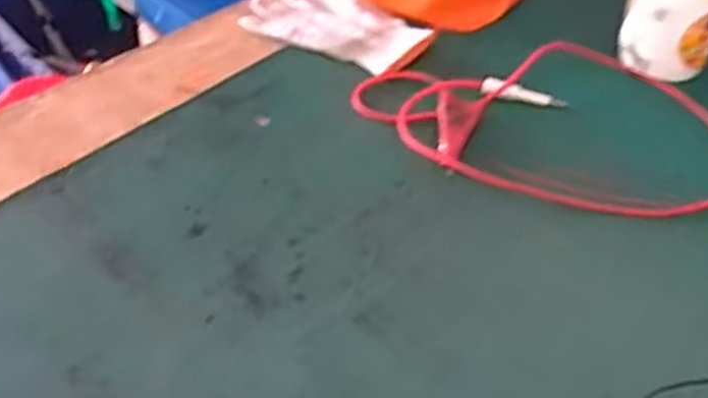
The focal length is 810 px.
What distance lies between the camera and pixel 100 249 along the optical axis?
583 millimetres

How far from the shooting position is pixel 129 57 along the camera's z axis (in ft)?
2.507

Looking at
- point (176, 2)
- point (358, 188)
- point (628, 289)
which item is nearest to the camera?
point (628, 289)

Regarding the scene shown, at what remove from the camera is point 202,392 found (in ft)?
1.652

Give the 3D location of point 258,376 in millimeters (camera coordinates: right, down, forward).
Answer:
(-61, 113, 514)

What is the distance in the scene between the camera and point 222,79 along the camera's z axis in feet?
2.444

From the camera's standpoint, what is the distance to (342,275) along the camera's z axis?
0.575 m

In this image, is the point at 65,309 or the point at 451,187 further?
the point at 451,187

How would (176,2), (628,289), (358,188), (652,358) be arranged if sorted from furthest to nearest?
(176,2) → (358,188) → (628,289) → (652,358)

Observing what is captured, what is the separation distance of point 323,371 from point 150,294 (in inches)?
5.38

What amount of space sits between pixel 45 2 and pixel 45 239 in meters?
1.418

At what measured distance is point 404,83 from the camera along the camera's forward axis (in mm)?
735

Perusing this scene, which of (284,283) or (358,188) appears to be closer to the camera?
(284,283)

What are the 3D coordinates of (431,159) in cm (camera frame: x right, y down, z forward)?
(6.2, -3.2, 66.2)

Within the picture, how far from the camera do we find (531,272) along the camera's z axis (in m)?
0.585

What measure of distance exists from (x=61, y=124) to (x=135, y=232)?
0.153 metres

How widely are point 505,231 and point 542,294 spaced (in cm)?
6.5

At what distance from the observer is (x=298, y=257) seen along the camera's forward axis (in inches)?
23.06

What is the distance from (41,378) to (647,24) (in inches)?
22.22

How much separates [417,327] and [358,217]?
0.112 m

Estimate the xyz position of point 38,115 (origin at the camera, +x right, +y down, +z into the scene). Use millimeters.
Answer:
(-277, -73, 697)

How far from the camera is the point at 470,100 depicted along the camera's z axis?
70.9 cm

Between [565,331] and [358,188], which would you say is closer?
[565,331]
